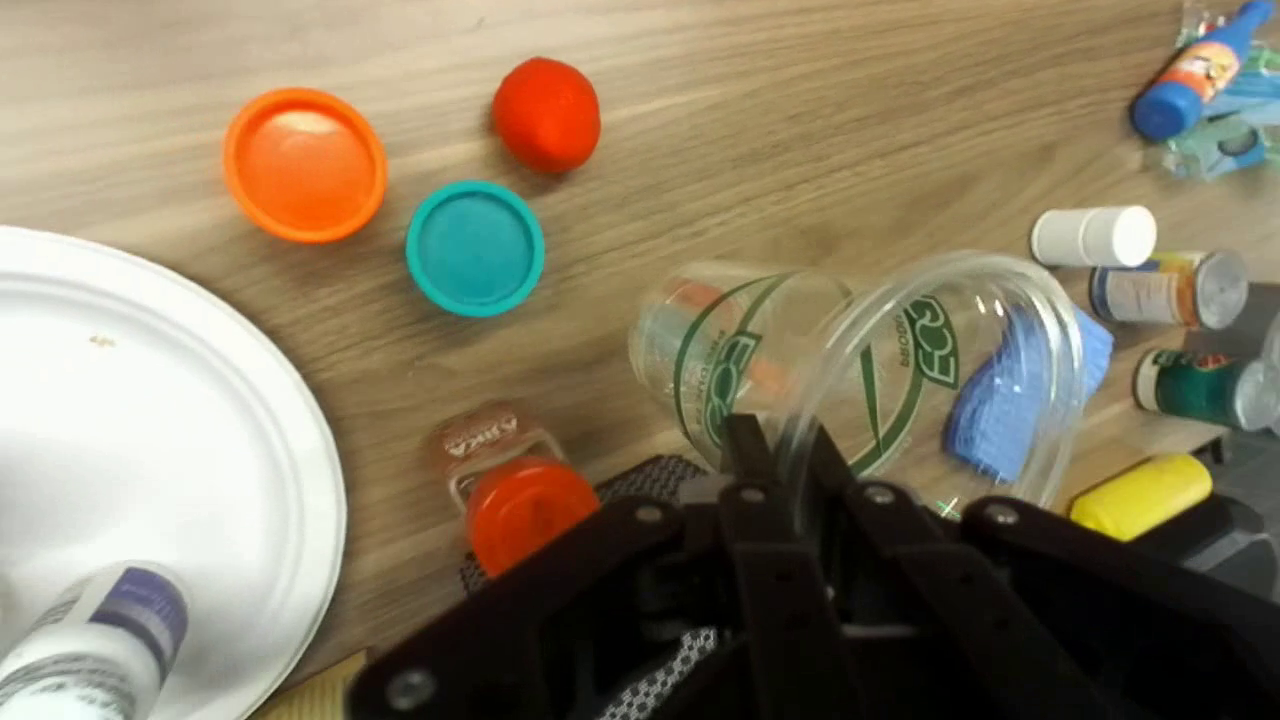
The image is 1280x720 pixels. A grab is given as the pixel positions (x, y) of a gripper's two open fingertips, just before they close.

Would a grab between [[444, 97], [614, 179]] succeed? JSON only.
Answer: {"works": true}

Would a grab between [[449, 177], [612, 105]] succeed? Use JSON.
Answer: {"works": false, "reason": "blocked"}

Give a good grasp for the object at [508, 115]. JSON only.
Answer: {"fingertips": [[493, 50], [586, 187]]}

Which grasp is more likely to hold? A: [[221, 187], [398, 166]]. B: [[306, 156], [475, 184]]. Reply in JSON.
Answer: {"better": "A", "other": "finger_hits_object"}

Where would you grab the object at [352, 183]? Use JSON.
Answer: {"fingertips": [[216, 216], [402, 137]]}

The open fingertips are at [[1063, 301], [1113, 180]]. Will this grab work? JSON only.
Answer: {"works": true}

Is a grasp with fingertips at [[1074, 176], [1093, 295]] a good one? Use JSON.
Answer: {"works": true}

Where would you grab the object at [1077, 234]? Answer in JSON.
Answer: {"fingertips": [[1081, 284], [1088, 190]]}

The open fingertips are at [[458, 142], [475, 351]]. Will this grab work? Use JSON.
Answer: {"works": true}

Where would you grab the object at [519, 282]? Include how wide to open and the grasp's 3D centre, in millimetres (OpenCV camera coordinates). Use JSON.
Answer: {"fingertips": [[459, 160], [471, 335]], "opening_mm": 71, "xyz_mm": [-72, -47, 298]}

